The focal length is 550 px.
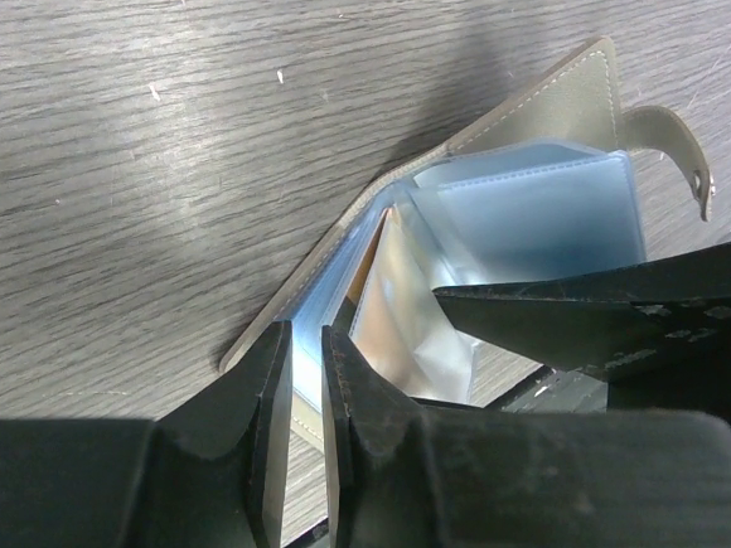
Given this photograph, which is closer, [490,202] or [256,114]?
[256,114]

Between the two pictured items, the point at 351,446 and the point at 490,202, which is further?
the point at 490,202

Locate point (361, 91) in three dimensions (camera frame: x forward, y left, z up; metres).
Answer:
(0.161, 0.002, 0.054)

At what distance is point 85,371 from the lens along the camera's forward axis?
0.13 metres

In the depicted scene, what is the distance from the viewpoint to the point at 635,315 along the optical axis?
6.34 inches

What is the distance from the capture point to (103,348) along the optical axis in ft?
0.44

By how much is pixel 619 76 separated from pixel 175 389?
0.761 feet

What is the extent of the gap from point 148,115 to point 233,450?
0.296ft

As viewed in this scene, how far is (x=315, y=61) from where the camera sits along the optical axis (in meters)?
0.15

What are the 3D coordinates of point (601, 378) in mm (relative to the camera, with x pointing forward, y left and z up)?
(201, -83, -37)

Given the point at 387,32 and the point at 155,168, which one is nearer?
the point at 155,168

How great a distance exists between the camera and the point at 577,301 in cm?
16.3

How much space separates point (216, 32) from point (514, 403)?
243mm

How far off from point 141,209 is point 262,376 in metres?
0.06

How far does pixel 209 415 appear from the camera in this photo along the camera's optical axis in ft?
0.27

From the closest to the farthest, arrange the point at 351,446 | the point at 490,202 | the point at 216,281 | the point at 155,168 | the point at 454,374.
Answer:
the point at 351,446 < the point at 155,168 < the point at 216,281 < the point at 490,202 < the point at 454,374

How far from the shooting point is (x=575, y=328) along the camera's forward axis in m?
0.17

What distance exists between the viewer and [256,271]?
157mm

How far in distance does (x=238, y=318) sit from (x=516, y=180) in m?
0.09

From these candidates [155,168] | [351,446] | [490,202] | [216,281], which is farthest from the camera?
[490,202]

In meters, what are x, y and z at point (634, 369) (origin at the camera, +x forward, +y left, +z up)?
(0.190, -0.089, -0.032)

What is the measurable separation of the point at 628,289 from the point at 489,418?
14.1 centimetres

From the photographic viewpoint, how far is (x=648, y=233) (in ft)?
1.11
